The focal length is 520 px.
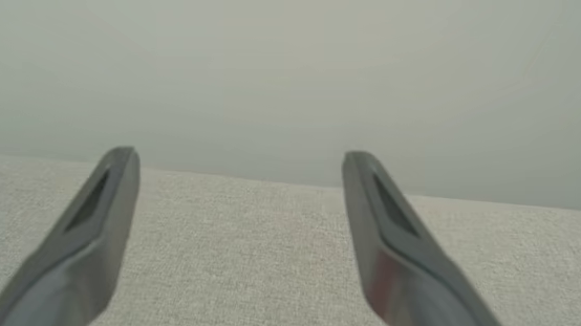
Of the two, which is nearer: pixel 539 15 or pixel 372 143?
pixel 539 15

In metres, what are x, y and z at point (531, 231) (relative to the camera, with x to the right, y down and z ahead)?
(0.186, 0.052, 0.435)

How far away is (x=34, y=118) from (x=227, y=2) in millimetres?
369

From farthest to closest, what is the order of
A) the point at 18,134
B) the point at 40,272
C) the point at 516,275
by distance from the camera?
the point at 18,134 → the point at 516,275 → the point at 40,272

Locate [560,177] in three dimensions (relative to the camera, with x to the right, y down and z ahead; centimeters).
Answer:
(31.5, 1.6, 65.3)

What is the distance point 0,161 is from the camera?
0.488 meters

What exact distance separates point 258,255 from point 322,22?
1.089ft

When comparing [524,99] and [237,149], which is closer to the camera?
[524,99]

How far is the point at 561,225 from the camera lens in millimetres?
452

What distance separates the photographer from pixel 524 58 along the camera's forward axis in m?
0.591

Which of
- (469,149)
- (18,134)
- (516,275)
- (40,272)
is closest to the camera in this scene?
(40,272)

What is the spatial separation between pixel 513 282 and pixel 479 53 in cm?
30.8

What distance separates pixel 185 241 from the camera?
37.8 centimetres

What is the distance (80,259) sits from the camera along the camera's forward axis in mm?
79

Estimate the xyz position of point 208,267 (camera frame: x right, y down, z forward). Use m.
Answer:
(-0.057, 0.071, 0.353)

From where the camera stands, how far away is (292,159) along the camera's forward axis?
70.1 centimetres

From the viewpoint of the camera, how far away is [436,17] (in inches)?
22.88

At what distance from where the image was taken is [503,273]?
378 mm

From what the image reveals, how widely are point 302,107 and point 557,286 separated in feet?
1.198

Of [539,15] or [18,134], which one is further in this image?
[18,134]

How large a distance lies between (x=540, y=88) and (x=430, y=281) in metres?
0.592

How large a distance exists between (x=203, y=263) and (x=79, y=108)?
46.6 cm

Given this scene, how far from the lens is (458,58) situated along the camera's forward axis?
60.1cm
